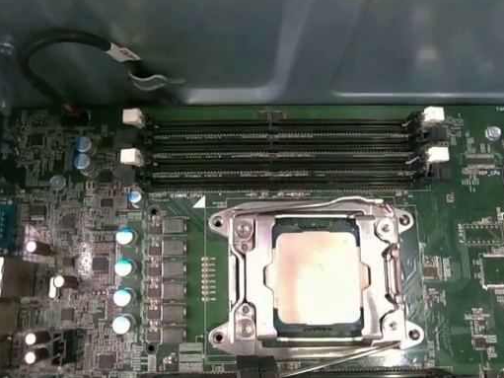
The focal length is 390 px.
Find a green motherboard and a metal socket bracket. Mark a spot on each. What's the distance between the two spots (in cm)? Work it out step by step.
Green motherboard: at (76, 226), depth ≈ 19.5 cm
Metal socket bracket: at (245, 276), depth ≈ 18.6 cm
Offset across the image ≈ 8.7 cm
Depth offset = 19.5 - 18.6 = 0.9 cm
Straight-line distance = √(offset across the image² + depth offset²) = √(8.7² + 0.9²) = 8.7 cm
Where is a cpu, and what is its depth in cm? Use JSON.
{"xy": [318, 276], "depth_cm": 18.4}
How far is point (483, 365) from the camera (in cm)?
18.6
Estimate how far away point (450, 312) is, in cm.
19.0
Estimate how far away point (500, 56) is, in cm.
17.0
